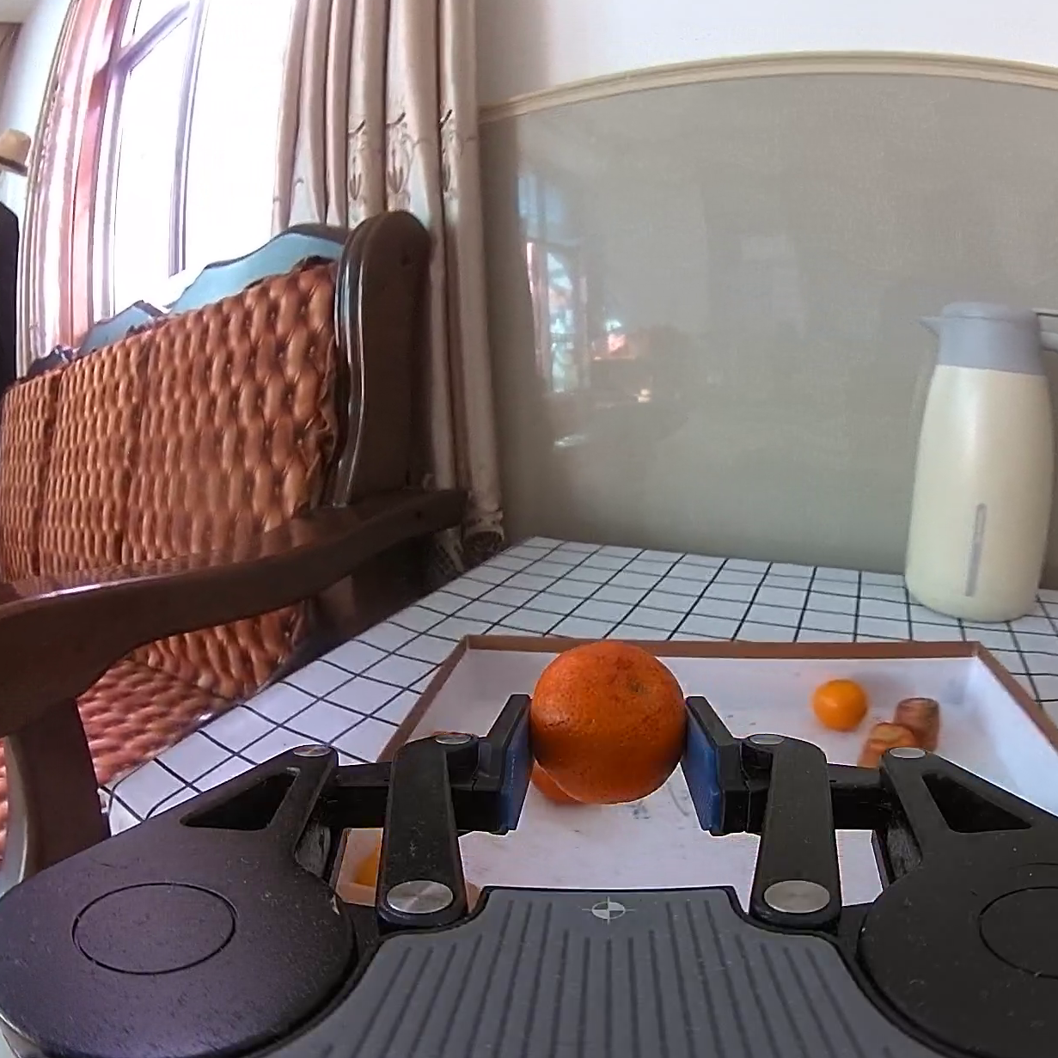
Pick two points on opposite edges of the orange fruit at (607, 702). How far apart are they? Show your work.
Real span: about 3.6 cm
Opposite edges: (607, 641), (607, 803)
Span in pixels = 803 - 641 = 162 px
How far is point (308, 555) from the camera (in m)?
0.523
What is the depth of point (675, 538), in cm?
75.3
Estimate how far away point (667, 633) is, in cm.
51.4
